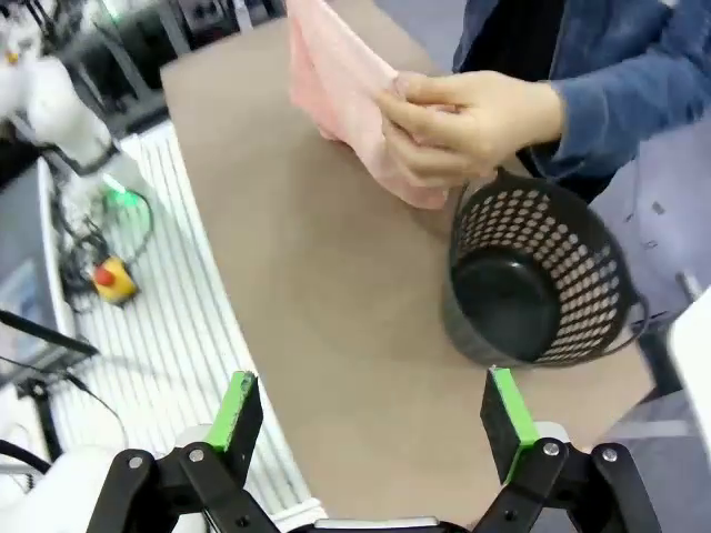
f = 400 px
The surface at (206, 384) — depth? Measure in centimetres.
73.8
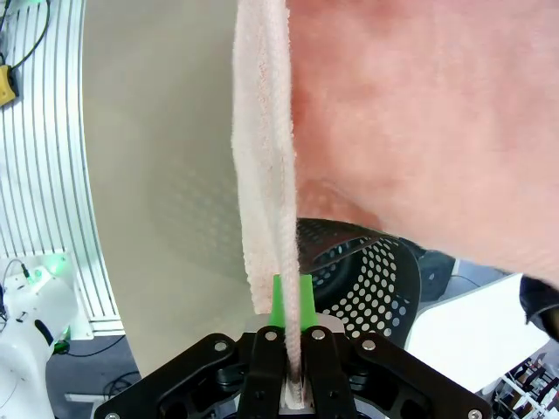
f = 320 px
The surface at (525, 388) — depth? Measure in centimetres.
237.8
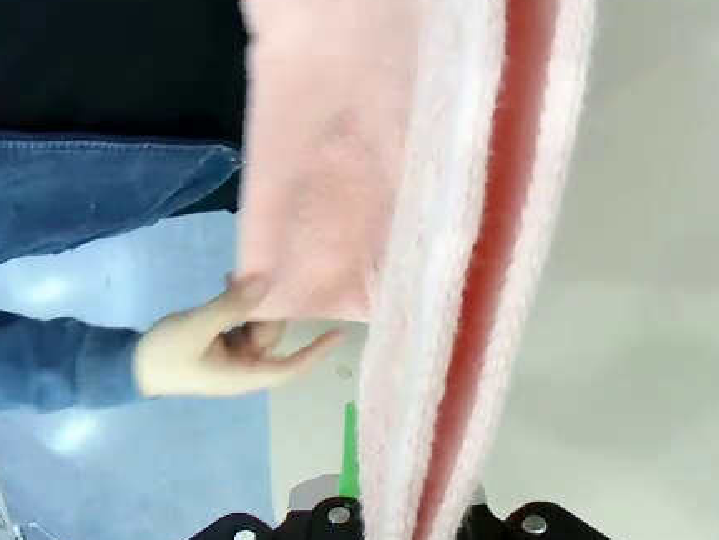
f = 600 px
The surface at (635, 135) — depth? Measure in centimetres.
46.6
